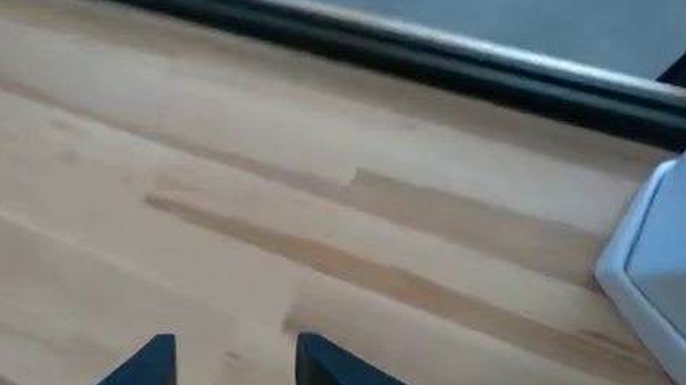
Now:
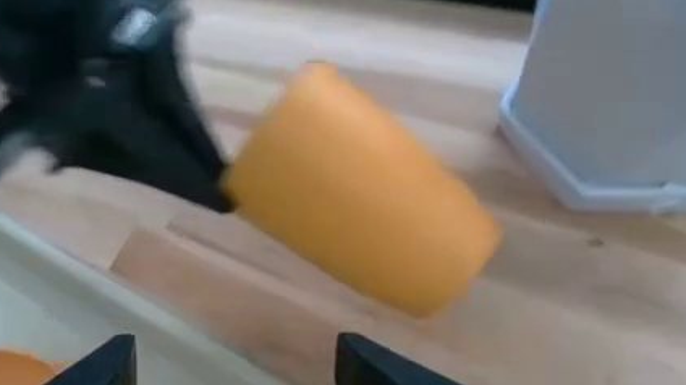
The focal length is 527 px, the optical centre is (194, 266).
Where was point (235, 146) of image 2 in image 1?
[283, 282]
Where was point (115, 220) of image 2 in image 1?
hidden
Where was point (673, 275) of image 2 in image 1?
out of view
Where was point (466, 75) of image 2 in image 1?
[544, 207]
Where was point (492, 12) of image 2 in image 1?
[562, 128]
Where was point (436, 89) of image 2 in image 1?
[512, 223]
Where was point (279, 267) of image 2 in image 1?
out of view
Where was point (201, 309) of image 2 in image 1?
out of view
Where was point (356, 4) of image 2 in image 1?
[404, 99]
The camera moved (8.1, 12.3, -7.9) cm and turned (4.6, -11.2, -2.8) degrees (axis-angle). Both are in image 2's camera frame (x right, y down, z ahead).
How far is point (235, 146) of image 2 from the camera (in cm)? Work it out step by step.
Same point in image 1: (283, 282)
Lens distortion: small
Without the rotation = (283, 282) rotated by (-4.6, 11.2, 2.8) degrees = (393, 334)
Disparity in y = 334 - 146 = 188 px
Pixels from centre = 334 - 266 = 68 px
Depth = (focal length * move down - pixels from centre * move ahead) / disparity = (527 * 12.3 - 68 * (-7.9)) / 188 = (6482.1 - (-537.2)) / 188 = 7019.3 / 188 = 37.3 cm
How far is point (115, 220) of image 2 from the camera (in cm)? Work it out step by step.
Same point in image 1: hidden, so can't triangulate
Depth: about 38.0 cm
